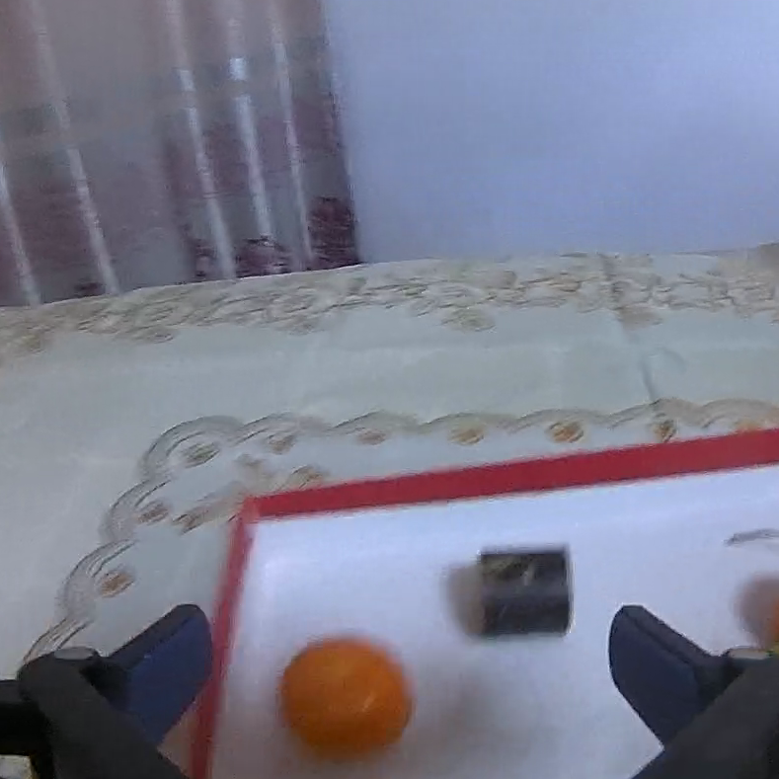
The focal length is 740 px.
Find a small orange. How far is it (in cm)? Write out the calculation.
Pixel: (343, 691)
Endpoints: (280, 710), (408, 684)
Apparent size = √((408 − 280)² + (710 − 684)²) = 131 px
Real size ≈ 4.3 cm
Depth = focal length × real size / apparent size = 740 × 4.3 / 131 = 24.3 cm
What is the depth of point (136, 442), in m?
0.420
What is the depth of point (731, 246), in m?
1.064
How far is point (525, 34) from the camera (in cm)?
100.1
